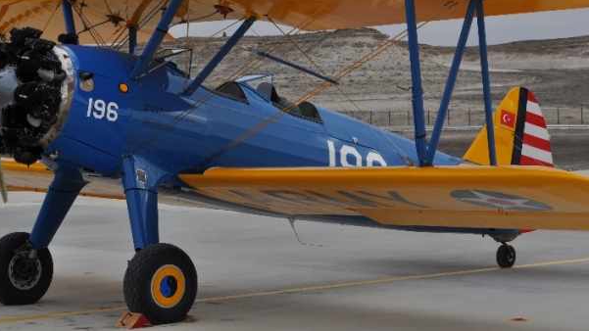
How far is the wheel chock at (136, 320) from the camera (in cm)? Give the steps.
Opposite edges: (117, 320), (152, 325)
Actual span ≈ 25.9 cm
Span in the image = sqrt((152 - 117)^2 + (325 - 320)^2) = 35 px
Focal length ≈ 970 px
Depth = focal length * actual span / span in the image = 970 * 25.9 / 35 = 717.8 cm
